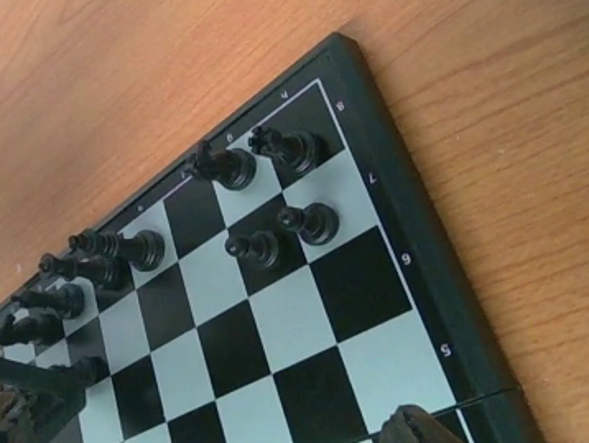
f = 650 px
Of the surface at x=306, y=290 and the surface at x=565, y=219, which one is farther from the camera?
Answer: The surface at x=306, y=290
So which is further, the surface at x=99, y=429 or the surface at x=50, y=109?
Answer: The surface at x=50, y=109
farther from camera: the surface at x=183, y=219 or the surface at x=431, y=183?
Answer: The surface at x=183, y=219
